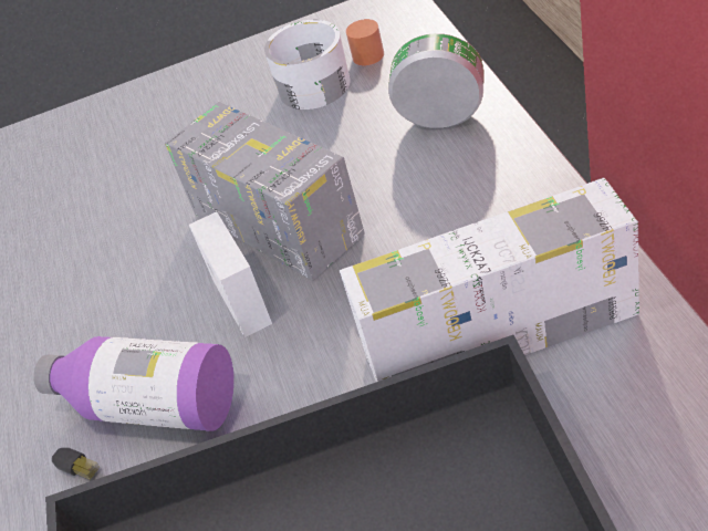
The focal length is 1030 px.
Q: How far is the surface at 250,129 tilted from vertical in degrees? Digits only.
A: 90
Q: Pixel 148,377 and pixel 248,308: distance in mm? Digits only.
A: 106
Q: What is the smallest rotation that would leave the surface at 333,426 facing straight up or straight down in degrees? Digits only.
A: 90
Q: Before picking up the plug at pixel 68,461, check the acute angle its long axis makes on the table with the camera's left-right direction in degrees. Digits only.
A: 29
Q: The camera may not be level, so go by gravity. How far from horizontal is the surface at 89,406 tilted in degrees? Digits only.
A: 78
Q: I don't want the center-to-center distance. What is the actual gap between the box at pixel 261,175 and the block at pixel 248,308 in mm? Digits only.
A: 24
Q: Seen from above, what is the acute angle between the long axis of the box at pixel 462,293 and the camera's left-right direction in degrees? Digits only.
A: 16
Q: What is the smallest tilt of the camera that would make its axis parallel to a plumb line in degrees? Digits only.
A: 46
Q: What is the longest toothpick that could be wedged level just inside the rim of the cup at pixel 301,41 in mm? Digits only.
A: 66
